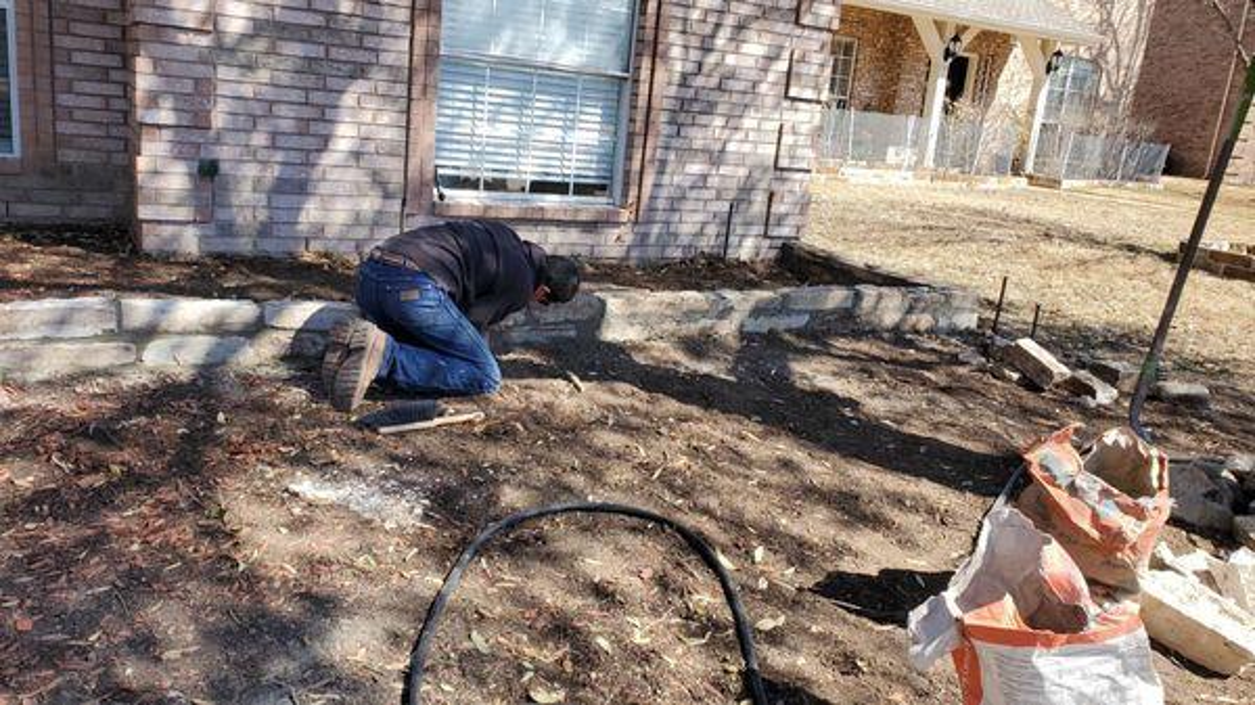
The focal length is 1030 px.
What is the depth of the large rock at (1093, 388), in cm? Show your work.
Endpoints: (1069, 374), (1115, 403)
Real size ~ 33.0 cm
Apparent size = sqrt((1115 - 1069)**2 + (403 - 374)**2) = 54 px
Distance = focal length * real size / apparent size = 1030 * 33.0 / 54 = 629.4 cm
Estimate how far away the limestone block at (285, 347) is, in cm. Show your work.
Endpoints: (251, 343), (325, 342)
Real size ~ 36.6 cm
Apparent size = sqrt((325 - 251)**2 + (343 - 342)**2) = 74 px
Distance = focal length * real size / apparent size = 1030 * 36.6 / 74 = 509.4 cm
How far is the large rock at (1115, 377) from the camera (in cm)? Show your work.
Endpoints: (1088, 363), (1132, 390)
Real size ~ 32.9 cm
Apparent size = sqrt((1132 - 1088)**2 + (390 - 363)**2) = 52 px
Distance = focal length * real size / apparent size = 1030 * 32.9 / 52 = 651.7 cm
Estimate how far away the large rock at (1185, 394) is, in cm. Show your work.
Endpoints: (1153, 389), (1211, 397)
Real size ~ 36.9 cm
Apparent size = sqrt((1211 - 1153)**2 + (397 - 389)**2) = 59 px
Distance = focal length * real size / apparent size = 1030 * 36.9 / 59 = 644.2 cm
